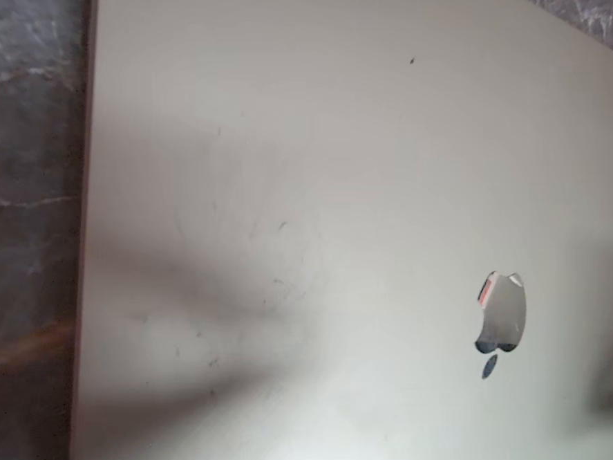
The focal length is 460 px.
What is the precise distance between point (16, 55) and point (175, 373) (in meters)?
0.078

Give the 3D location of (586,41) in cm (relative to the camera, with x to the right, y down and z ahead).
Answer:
(11.3, -7.1, 21.5)

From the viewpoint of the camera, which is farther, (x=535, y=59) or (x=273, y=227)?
(x=535, y=59)

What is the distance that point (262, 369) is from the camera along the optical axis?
12.7 cm

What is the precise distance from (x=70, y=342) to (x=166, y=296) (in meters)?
0.026

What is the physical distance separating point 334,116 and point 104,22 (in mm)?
65

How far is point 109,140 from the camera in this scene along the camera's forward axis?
0.341 feet

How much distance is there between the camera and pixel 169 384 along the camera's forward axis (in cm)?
11.2

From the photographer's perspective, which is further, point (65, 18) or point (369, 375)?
point (369, 375)

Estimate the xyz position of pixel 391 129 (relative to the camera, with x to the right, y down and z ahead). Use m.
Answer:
(0.025, -0.028, 0.152)

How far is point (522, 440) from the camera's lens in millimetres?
194

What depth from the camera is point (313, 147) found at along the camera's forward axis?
136mm

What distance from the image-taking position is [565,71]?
205 mm

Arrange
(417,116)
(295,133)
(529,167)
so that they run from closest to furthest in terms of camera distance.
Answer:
(295,133) → (417,116) → (529,167)

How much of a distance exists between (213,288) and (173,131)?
3.8cm

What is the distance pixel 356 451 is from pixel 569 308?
12.1 cm

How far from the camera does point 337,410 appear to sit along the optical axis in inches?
5.53

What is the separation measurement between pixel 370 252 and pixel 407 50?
0.060m

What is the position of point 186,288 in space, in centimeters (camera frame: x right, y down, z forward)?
(-3.1, 1.4, 11.4)

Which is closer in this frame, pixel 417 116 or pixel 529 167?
pixel 417 116

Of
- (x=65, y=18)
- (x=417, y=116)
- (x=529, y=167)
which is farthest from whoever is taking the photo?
(x=529, y=167)

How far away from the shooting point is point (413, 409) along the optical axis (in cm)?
15.8

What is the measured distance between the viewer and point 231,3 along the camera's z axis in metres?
0.122
